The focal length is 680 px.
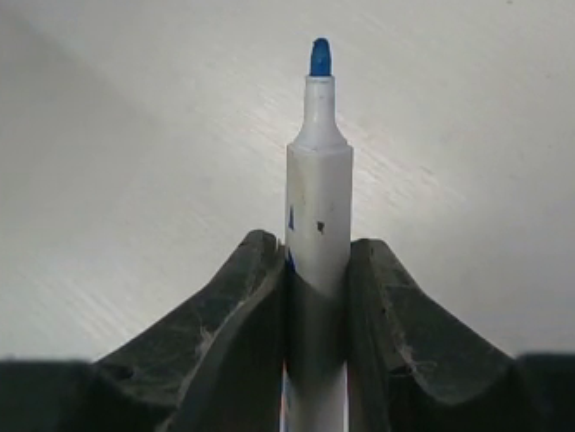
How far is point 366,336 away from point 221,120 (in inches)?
8.53

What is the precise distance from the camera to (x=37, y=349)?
1.020 ft

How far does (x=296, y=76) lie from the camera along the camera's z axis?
0.29m

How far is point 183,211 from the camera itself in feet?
0.98

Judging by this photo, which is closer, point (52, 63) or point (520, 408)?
point (520, 408)

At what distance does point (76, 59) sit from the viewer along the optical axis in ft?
1.03

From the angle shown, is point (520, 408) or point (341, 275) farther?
point (341, 275)

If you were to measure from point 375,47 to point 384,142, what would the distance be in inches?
1.63

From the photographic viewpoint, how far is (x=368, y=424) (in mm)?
80

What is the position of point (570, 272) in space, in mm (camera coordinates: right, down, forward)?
(112, 22, 263)

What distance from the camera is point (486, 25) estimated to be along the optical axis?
0.902 ft

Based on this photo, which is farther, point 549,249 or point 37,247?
point 37,247

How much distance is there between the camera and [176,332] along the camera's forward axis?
0.297 ft

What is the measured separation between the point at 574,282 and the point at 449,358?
20.6cm

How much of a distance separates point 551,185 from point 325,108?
0.17 metres

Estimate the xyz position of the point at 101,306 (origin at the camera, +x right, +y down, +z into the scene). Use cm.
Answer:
(-8.1, 3.9, 30.5)

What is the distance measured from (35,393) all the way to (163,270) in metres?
0.27

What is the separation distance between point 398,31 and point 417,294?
202mm

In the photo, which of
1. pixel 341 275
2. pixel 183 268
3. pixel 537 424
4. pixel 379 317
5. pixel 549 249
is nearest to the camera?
pixel 537 424

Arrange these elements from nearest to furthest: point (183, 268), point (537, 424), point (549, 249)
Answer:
point (537, 424), point (549, 249), point (183, 268)

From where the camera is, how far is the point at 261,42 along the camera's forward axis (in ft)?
0.97

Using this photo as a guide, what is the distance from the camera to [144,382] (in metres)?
0.07

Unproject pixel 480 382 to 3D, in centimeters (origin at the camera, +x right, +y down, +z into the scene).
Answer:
(2.0, 1.7, 7.0)
